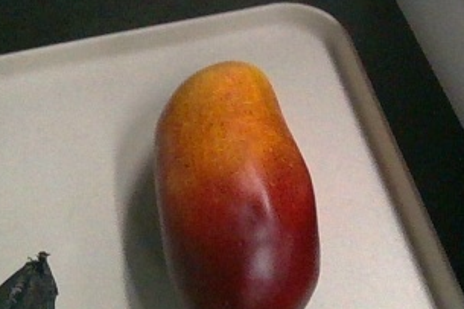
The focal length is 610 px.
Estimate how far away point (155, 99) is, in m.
0.309
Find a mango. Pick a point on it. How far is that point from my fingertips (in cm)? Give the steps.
Where the fingertips would meet: at (300, 284), depth ≈ 10.0 cm
Mango: at (235, 187), depth ≈ 21.4 cm
Ahead = object depth − fingertip depth = 21.4 − 10.0 = 11.4 cm
Right of the fingertips ≈ -1.3 cm
Down from the fingertips ≈ -0.8 cm
Total distance = √(ahead² + right² + down²) = √(11.4² + (-1.3)² + (-0.8)²) = 11.5 cm
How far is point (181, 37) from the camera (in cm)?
32.6
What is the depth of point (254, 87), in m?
0.249
